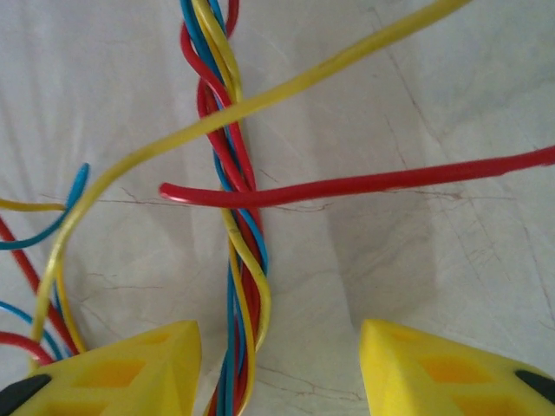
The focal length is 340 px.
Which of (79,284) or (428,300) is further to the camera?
(79,284)

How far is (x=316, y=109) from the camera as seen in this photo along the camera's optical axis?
3.91 inches

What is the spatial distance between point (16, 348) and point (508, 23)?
18.5cm

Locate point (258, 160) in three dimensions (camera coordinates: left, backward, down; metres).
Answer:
(0.004, -0.103, -0.015)

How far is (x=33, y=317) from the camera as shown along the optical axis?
118mm

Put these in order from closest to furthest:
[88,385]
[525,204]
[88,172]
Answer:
[88,385], [525,204], [88,172]

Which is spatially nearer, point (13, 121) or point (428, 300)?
point (428, 300)

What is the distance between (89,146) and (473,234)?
121 mm

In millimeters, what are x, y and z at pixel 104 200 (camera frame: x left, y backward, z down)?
(56, -113, -3)

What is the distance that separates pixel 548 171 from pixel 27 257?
16.3cm

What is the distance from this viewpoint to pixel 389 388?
71mm

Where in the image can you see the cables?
[236,173]

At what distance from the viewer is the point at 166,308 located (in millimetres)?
108

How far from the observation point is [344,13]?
9.8cm

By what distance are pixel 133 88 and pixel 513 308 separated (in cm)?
12.9

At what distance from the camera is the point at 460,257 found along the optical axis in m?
0.09

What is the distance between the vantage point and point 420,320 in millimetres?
93

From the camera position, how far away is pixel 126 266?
111 mm
